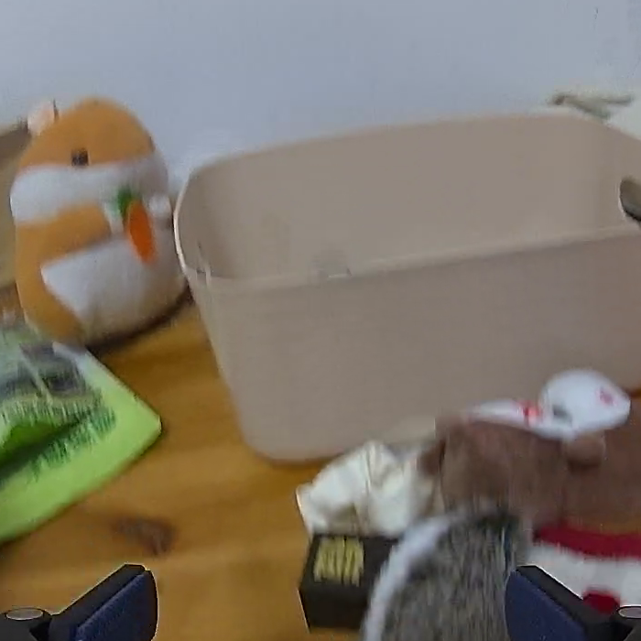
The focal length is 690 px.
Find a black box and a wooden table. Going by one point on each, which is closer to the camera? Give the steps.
Black box: at (340, 580), depth ≈ 26.1 cm
Wooden table: at (188, 547), depth ≈ 32.3 cm
Compare the depths: 26.1 < 32.3
Closer: black box
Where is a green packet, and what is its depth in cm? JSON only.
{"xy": [15, 418], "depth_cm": 36.4}
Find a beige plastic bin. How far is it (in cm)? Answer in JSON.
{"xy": [452, 291], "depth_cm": 28.9}
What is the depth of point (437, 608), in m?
0.22
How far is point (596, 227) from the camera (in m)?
0.47
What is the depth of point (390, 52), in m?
0.57
